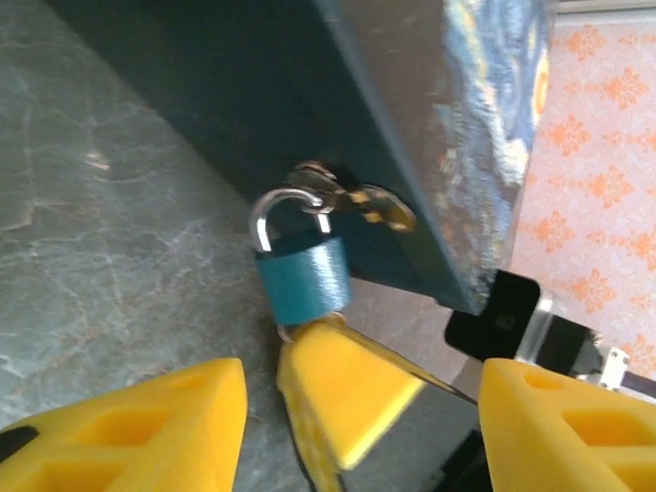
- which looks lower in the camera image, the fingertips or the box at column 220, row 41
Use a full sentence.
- The fingertips are lower in the camera image.
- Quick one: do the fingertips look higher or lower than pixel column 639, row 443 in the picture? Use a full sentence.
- In the picture, the fingertips appear higher than pixel column 639, row 443.
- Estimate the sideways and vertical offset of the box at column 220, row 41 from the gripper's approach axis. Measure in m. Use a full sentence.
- To center the box at column 220, row 41 on the tool axis, the gripper moves 0.03 m left and 0.06 m up.
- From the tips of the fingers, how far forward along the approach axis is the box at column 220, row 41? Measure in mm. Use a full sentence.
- The forward offset of the box at column 220, row 41 from the gripper's fingertips along the approach axis is 24 mm.
